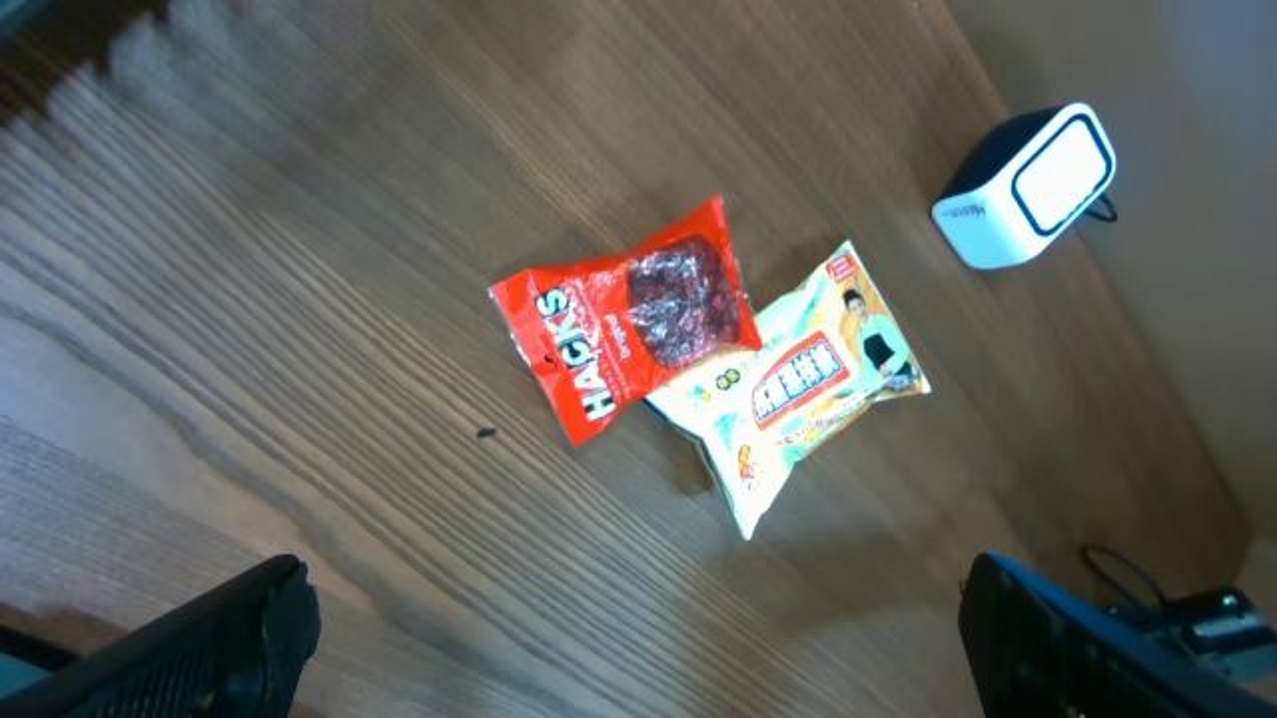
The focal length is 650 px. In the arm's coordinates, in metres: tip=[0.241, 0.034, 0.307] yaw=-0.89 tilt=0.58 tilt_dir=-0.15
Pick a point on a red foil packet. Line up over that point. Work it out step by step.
Red foil packet: pixel (619, 318)
Spot straight below the gripper: (401, 376)
Gap right in the picture ≈ 0.127 m
Gap up in the picture ≈ 0.036 m
Picture right, in the arm's axes = (cos(yaw), sin(yaw)) = (cos(-0.89), sin(-0.89)) = (0.629, -0.777)
Picture up, in the arm's axes = (-sin(yaw), cos(yaw)) = (0.777, 0.629)
Move = gap right × picture right + gap up × picture up = 0.127 × (0.629, -0.777) + 0.036 × (0.777, 0.629) = (0.108, -0.076) m
Target = tip + move = (0.241, 0.034) + (0.108, -0.076) = (0.349, -0.042) m
Length of the move = √(0.108² + (-0.076)²) = 0.132 m
Lined up before moving (within 0.02 m)? 0.132 ≥ 0.02, so no
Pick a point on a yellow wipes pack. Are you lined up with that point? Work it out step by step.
Yellow wipes pack: pixel (761, 401)
Spot straight below the gripper: (401, 376)
Gap right in the picture ≈ 0.242 m
Gap up in the picture ≈ -0.024 m
Picture right, in the arm's axes = (cos(yaw), sin(yaw)) = (cos(-0.89), sin(-0.89)) = (0.629, -0.777)
Picture up, in the arm's axes = (-sin(yaw), cos(yaw)) = (0.777, 0.629)
Move = gap right × picture right + gap up × picture up = 0.242 × (0.629, -0.777) + (-0.024) × (0.777, 0.629) = (0.134, -0.203) m
Target = tip + move = (0.241, 0.034) + (0.134, -0.203) = (0.375, -0.169) m
Length of the move = √(0.134² + (-0.203)²) = 0.243 m
Lined up (within 0.02 m)? 0.243 ≥ 0.02, so no
